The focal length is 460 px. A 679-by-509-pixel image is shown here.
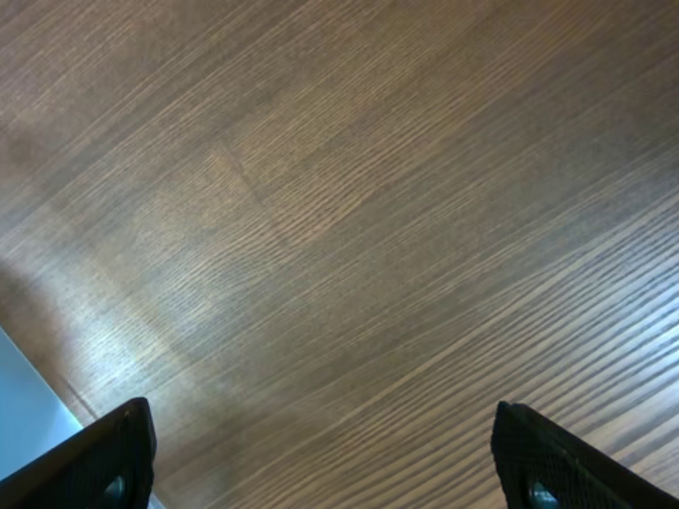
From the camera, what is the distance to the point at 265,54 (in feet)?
1.097

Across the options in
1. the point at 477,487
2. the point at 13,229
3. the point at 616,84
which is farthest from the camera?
the point at 13,229

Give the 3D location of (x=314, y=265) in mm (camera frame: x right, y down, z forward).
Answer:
(-18, 8, 339)

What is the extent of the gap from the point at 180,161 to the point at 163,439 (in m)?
0.217

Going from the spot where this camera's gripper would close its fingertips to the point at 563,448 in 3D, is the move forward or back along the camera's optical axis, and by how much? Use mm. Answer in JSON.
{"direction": "back", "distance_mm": 24}

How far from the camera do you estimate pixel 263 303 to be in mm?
344

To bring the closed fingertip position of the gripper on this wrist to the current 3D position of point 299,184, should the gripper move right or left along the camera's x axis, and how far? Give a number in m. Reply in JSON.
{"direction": "left", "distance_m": 0.029}

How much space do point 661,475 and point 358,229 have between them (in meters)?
0.275

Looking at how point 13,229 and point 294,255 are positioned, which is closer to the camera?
point 294,255

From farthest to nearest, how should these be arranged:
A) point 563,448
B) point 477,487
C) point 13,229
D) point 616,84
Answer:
point 13,229 > point 477,487 > point 616,84 > point 563,448

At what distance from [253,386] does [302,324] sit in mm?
62

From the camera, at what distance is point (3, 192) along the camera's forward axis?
0.362 m

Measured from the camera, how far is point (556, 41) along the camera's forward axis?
31.3cm

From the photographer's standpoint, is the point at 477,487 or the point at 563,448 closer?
the point at 563,448

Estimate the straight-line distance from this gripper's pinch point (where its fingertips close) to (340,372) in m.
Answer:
0.252

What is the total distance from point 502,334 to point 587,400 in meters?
0.076

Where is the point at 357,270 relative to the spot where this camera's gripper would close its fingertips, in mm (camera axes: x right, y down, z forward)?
(14, -23, 241)

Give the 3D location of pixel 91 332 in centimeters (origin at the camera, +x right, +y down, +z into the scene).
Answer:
(-19.7, 6.2, 36.1)

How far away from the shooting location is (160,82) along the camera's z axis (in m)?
0.344

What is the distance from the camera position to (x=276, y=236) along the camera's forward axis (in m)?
0.341

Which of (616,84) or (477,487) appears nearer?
(616,84)

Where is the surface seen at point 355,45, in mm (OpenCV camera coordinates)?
(12, -149, 327)

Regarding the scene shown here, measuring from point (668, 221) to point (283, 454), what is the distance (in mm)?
322

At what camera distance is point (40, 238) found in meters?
0.361

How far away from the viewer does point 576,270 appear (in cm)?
32.0

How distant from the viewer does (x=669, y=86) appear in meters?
0.307

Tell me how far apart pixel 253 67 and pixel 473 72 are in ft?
0.517
